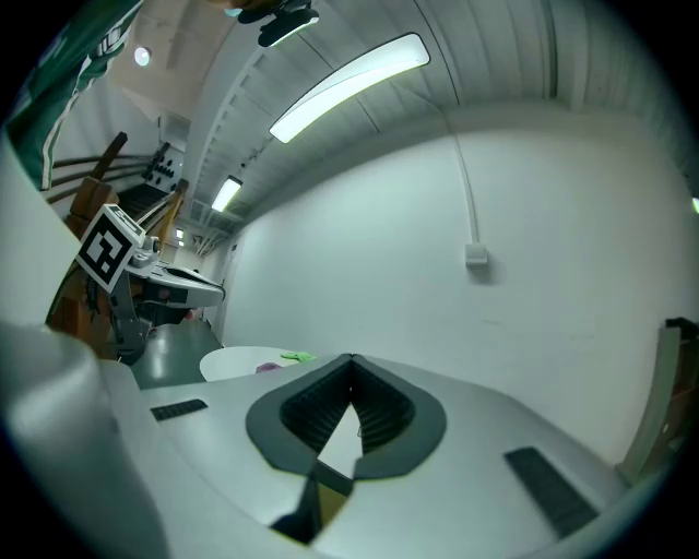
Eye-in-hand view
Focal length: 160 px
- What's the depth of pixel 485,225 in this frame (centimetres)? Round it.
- 56 cm
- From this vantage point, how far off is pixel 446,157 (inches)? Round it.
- 28 in
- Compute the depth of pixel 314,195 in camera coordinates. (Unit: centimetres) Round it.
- 138 cm
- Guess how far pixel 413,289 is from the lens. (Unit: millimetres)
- 695 mm
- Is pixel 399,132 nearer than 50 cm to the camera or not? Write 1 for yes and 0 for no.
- 0
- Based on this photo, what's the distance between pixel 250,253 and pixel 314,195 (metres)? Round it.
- 1.23 m
